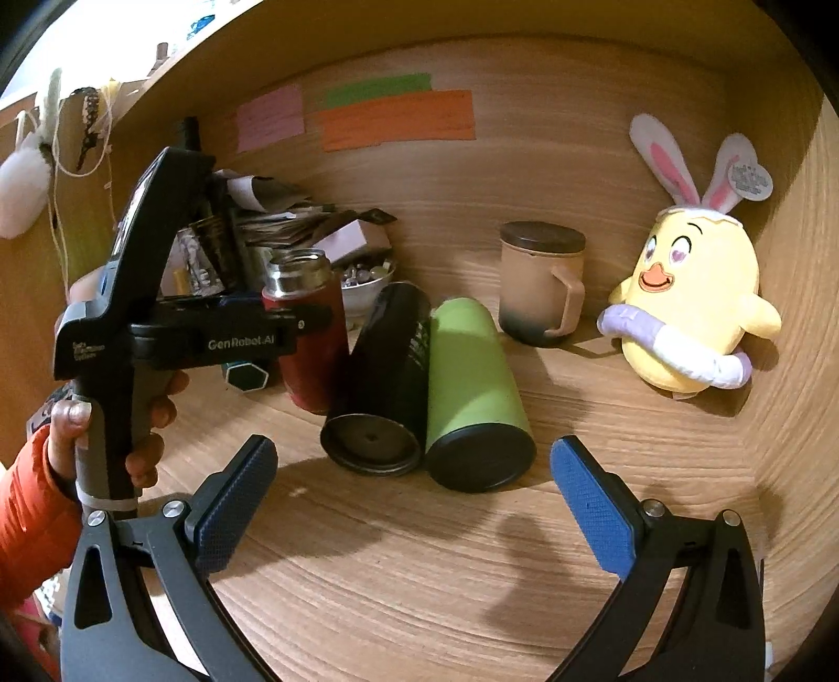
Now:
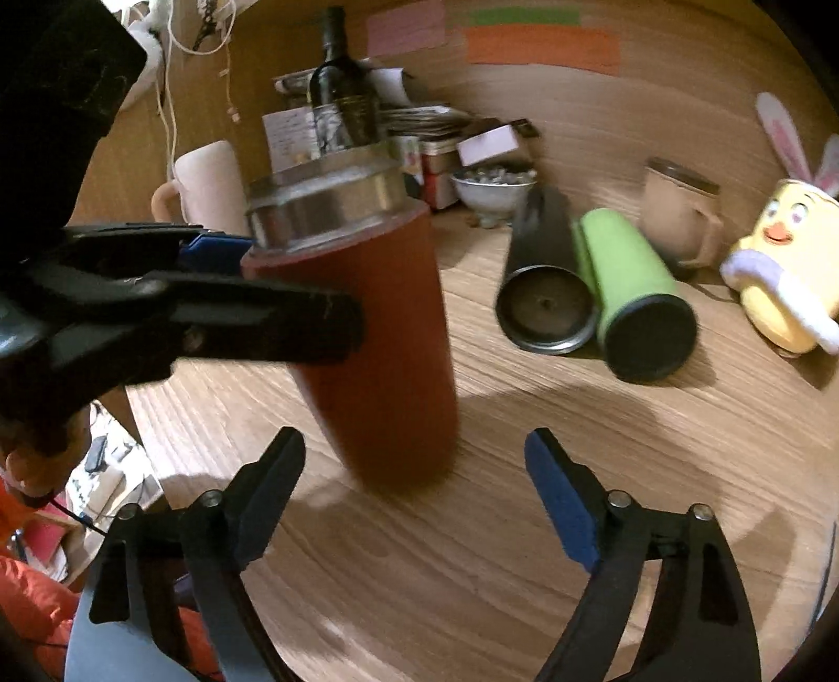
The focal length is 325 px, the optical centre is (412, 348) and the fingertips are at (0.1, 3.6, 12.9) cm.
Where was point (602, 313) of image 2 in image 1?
[427, 440]
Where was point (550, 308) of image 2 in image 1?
[376, 440]
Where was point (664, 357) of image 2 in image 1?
[497, 471]
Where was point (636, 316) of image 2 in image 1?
[450, 447]
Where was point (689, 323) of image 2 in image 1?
[521, 441]
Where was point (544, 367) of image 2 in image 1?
[374, 491]
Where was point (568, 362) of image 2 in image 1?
[400, 482]
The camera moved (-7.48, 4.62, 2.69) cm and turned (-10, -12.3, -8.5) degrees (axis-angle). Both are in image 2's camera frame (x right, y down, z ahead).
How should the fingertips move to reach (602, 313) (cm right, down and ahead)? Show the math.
Match in image 1: (427, 440)
Lens distortion: too large to triangulate
Depth by eye ≈ 16.8 cm
Right of the camera ≈ 11.3 cm
Down from the camera ≈ -2.1 cm
From the fingertips = (right, down, depth) − fingertips = (11.3, -2.1, 16.8) − (0.1, 3.6, 12.9) = (11.2, -5.7, 3.9) cm
Would the fingertips close on that exact spot? no
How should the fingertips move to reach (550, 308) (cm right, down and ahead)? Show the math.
Match in image 1: (376, 440)
Lens distortion: too large to triangulate
Depth by eye ≈ 18.7 cm
Right of the camera ≈ 8.5 cm
Down from the camera ≈ -2.5 cm
From the fingertips = (right, down, depth) − fingertips = (8.5, -2.5, 18.7) − (0.1, 3.6, 12.9) = (8.4, -6.1, 5.8) cm
Would the fingertips close on that exact spot? no
